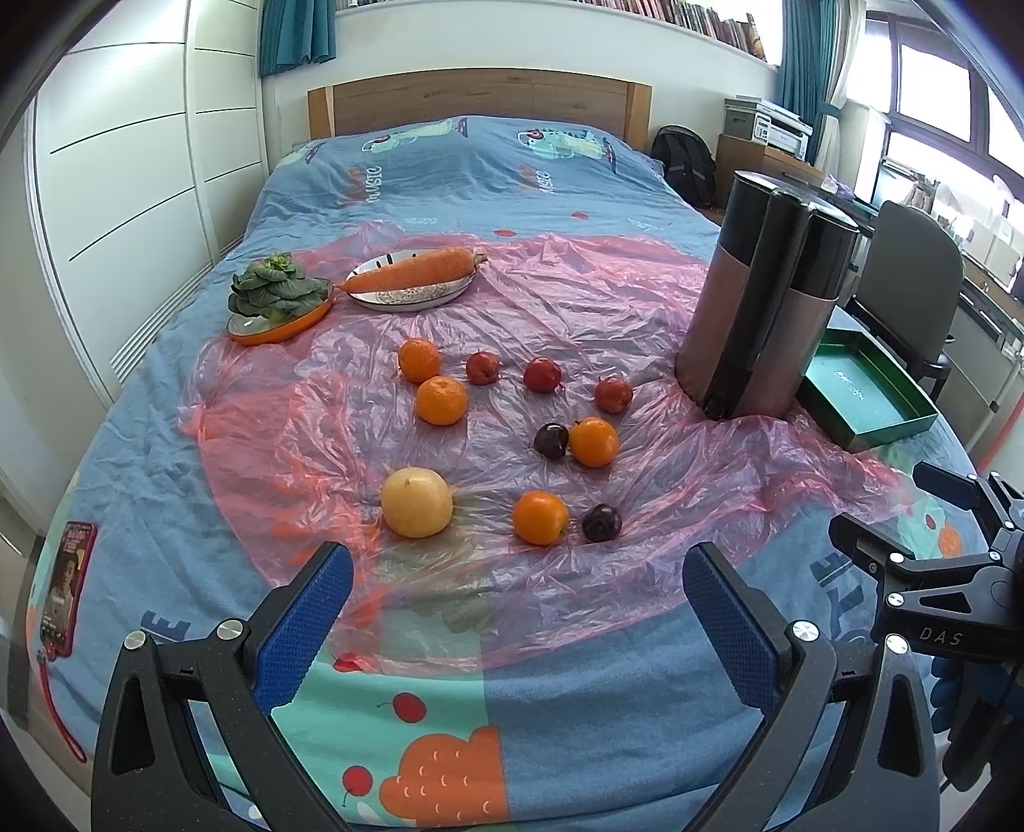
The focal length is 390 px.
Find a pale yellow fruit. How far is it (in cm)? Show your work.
Location: (414, 495)
Edges: (416, 467), (416, 537)
Size in pixels = 537 - 467 = 70 px
Physical size ≈ 4.9 cm
Distance = focal length · physical size / size in pixels = 390 · 4.9 / 70 = 27.3 cm
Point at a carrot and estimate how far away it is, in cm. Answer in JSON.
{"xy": [446, 264], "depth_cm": 50.0}
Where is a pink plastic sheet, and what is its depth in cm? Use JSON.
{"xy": [300, 429], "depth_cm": 30.8}
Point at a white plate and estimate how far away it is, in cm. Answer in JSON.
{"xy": [417, 299], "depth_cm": 49.6}
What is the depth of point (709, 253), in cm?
72.7
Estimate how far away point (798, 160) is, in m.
1.163
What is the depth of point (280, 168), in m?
0.944
